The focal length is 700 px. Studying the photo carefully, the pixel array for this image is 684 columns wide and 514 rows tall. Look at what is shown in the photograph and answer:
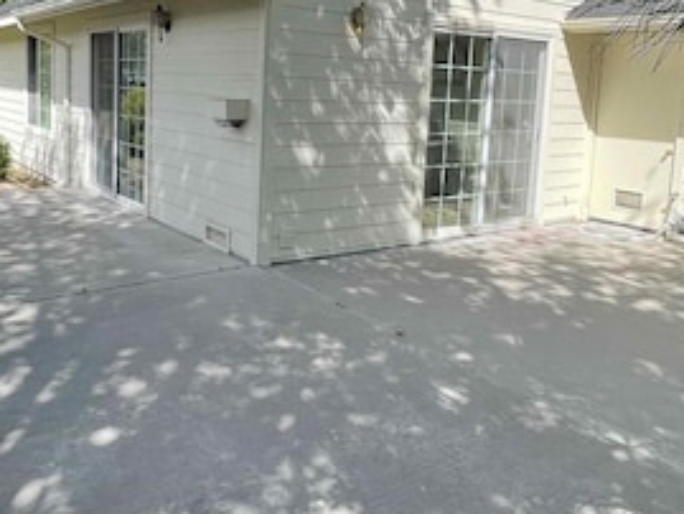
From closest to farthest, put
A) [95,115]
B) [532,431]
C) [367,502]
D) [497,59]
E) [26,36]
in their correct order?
[367,502] < [532,431] < [497,59] < [95,115] < [26,36]

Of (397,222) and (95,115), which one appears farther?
(95,115)

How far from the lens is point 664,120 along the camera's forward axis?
8.20 m

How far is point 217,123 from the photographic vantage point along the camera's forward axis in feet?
20.8

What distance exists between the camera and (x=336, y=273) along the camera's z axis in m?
6.14

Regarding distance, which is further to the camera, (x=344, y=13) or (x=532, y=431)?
(x=344, y=13)

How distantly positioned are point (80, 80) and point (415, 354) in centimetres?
685

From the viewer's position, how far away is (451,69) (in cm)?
712

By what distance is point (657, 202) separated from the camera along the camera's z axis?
8448mm

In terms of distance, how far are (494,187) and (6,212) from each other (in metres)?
5.79

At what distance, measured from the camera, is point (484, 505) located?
9.96ft

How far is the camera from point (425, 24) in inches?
263

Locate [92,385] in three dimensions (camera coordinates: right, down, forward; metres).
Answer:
(-1.37, 0.67, 3.81)

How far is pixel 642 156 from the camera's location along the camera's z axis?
848cm

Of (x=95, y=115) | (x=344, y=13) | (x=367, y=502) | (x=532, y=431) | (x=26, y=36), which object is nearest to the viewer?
(x=367, y=502)

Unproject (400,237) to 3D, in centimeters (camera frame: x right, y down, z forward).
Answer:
(56, -25, 713)

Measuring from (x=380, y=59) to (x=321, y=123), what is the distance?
887 mm

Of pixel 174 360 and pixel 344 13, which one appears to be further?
pixel 344 13

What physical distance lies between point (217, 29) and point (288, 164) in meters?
1.50

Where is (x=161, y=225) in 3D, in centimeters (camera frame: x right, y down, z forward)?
(-201, -39, 755)

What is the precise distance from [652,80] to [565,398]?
5.53 metres

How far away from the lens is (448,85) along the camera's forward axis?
716cm

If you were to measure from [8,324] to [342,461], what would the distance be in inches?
104
